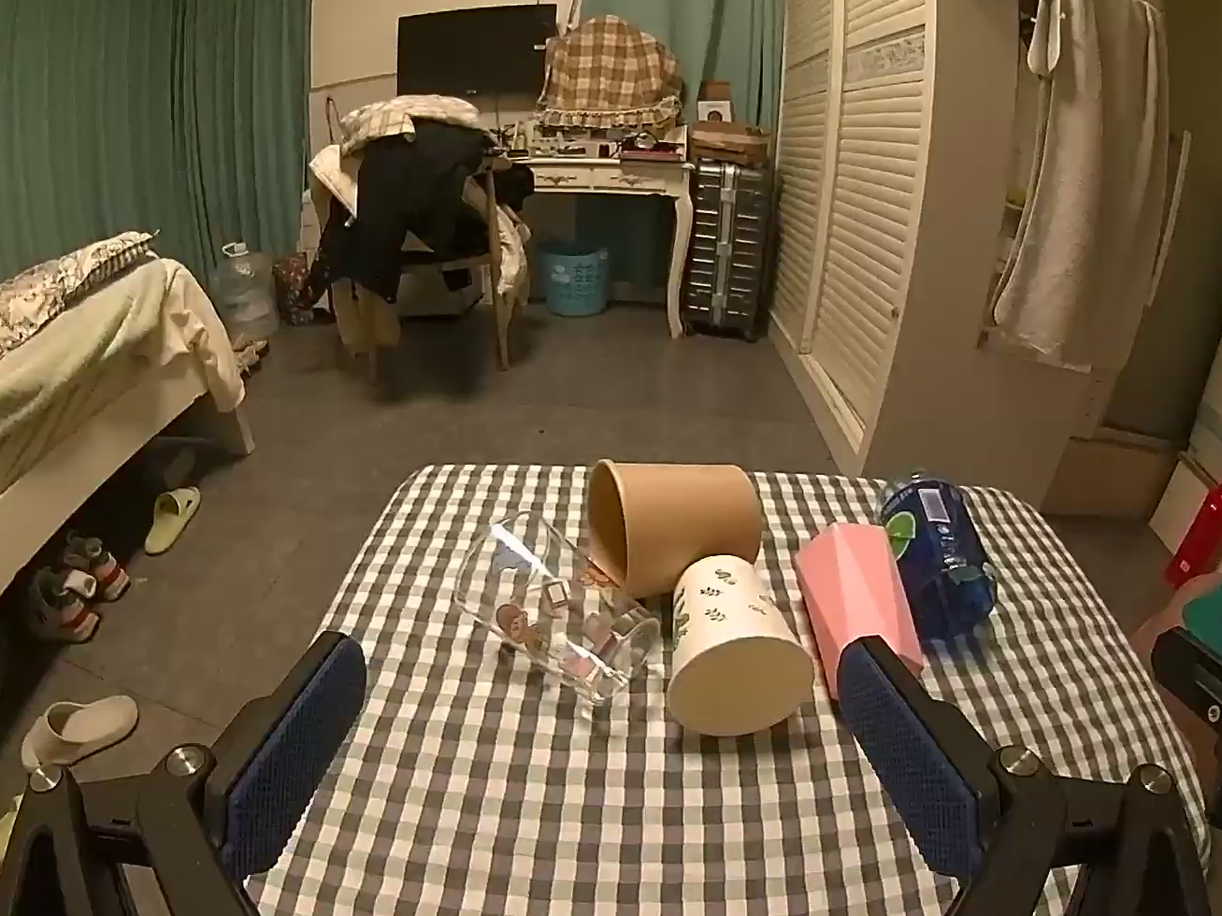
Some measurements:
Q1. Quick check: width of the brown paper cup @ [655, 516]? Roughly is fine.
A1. It measures about 0.07 meters.

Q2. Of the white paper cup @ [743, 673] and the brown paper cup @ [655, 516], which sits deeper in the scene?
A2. The brown paper cup sits farther back.

